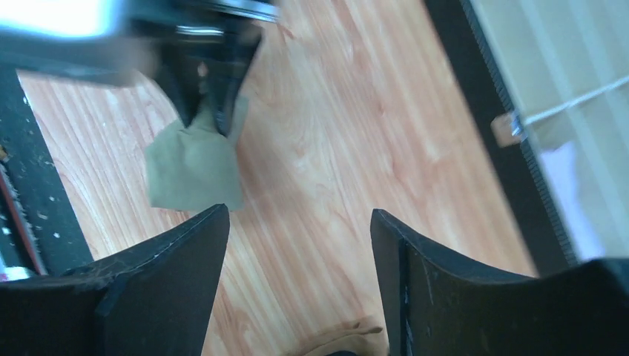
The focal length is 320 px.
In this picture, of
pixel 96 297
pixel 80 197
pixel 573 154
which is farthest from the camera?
pixel 573 154

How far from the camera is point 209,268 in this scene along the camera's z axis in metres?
0.121

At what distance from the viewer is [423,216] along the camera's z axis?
0.295 meters

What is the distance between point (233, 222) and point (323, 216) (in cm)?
7.4

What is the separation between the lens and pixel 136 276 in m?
0.074

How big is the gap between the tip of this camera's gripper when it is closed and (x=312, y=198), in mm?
121

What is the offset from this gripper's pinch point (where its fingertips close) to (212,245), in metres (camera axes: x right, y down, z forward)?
(-0.033, 0.009, -0.024)

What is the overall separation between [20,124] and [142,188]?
0.106 m

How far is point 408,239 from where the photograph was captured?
0.327 feet

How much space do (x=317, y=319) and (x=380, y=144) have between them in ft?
0.527

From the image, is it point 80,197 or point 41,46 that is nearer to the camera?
point 41,46

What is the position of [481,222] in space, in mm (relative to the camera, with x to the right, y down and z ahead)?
(167, 46, 311)

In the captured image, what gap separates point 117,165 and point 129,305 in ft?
0.652

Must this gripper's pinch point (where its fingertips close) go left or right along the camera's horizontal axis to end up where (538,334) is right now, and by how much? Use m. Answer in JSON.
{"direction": "right", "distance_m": 0.037}

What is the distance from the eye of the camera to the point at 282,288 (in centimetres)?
25.4

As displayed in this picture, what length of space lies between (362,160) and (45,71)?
0.236m

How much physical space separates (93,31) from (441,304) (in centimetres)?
9.4

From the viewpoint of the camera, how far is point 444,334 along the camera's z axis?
2.62 inches

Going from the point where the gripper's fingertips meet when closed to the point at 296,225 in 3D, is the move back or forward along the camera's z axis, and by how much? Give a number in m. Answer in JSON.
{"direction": "forward", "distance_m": 0.114}

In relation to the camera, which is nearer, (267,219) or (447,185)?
(267,219)

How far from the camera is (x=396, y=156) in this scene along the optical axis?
0.972 feet

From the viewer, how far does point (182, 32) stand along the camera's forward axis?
0.119m

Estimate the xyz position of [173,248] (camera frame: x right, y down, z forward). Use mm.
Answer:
(-42, 22, 96)

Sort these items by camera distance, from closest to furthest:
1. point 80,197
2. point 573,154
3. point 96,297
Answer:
point 96,297 → point 80,197 → point 573,154

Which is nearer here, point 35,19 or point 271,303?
point 35,19

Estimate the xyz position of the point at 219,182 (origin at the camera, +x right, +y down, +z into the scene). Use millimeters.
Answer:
(-60, 4, 208)

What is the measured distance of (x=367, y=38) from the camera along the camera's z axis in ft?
1.000
